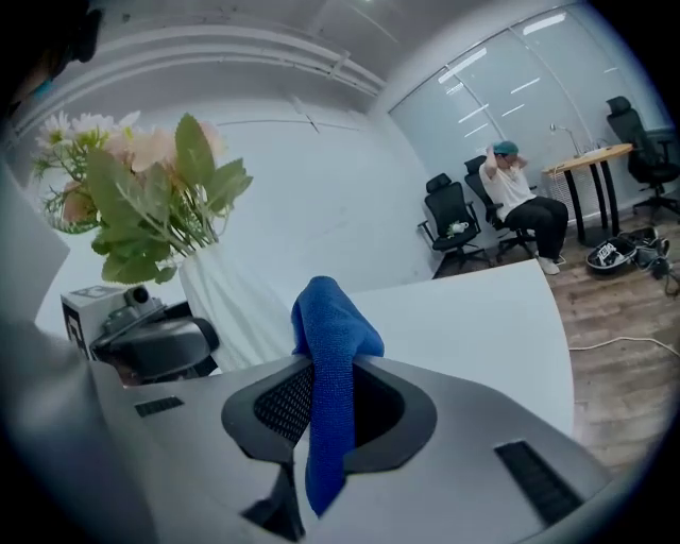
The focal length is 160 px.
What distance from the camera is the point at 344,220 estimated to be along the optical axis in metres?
1.142

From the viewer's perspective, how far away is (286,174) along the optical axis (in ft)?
3.122

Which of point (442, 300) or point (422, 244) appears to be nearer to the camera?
point (442, 300)

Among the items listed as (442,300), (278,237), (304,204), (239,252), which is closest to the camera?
(442,300)

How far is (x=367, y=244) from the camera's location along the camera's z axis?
1.218m

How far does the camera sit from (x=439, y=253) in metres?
1.975

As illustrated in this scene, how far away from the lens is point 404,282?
4.610 feet

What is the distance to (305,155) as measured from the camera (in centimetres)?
106.5

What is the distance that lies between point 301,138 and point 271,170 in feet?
1.607

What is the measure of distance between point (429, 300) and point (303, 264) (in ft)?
2.438

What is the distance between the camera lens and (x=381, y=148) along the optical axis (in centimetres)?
173.3

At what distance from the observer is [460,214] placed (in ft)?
5.145

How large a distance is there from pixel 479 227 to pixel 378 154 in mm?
1418

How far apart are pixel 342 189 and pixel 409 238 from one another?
0.873 m

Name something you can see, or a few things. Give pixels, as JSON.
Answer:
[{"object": "blue cloth", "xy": [324, 319]}]

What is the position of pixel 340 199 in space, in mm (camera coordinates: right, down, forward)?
(22, -569, 1161)

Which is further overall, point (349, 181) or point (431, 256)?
point (431, 256)

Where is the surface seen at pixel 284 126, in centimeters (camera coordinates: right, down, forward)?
(-43.7, -120.4, 101.0)
